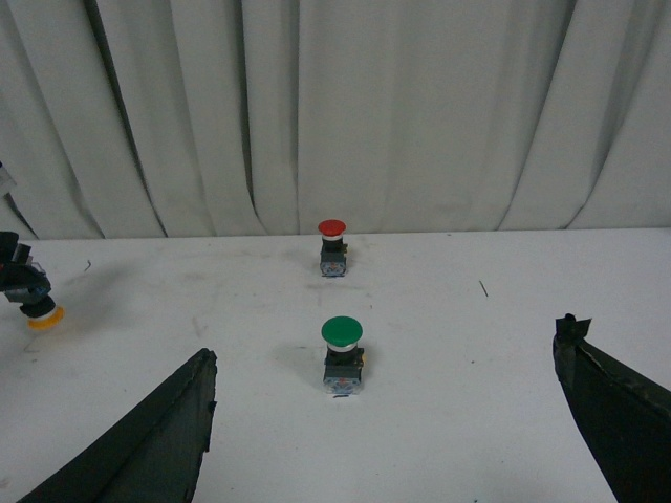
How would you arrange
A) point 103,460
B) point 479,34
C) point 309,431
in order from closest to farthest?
point 103,460 < point 309,431 < point 479,34

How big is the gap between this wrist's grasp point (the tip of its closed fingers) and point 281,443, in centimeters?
31.4

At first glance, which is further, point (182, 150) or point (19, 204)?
point (19, 204)

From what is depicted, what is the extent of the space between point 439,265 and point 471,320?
125 mm

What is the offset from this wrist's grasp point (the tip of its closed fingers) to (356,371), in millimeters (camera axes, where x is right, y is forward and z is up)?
(12, 296, -87)

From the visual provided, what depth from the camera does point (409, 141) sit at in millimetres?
605

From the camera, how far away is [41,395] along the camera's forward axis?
427mm

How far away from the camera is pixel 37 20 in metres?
0.51

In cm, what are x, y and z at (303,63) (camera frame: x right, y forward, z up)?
(-4.2, 53.7, 25.0)

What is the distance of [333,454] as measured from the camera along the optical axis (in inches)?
14.25

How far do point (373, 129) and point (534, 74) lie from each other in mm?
223

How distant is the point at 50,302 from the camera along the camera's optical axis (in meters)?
0.47

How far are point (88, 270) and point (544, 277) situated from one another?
0.67 meters

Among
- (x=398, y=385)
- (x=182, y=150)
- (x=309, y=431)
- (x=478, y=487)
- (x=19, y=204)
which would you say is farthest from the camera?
(x=19, y=204)

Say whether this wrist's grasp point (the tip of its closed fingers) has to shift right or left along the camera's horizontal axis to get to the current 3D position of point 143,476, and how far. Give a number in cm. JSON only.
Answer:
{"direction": "left", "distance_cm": 4.0}

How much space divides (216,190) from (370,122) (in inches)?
10.06

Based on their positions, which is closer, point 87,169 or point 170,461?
point 170,461

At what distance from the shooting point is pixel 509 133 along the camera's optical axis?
1.950ft

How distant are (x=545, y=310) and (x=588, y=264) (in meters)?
0.15

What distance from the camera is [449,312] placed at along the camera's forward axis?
1.720 feet

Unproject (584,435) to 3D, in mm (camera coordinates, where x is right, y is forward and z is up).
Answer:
(57, 95, -41)

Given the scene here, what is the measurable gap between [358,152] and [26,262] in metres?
0.43

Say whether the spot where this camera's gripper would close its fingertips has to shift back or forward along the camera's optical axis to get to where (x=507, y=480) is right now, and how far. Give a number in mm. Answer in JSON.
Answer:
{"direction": "forward", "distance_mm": 238}

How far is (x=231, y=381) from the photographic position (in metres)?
0.44

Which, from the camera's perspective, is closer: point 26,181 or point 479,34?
point 479,34

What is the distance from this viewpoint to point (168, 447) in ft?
0.25

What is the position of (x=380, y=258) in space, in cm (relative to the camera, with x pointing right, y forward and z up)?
(6.7, 63.9, -0.2)
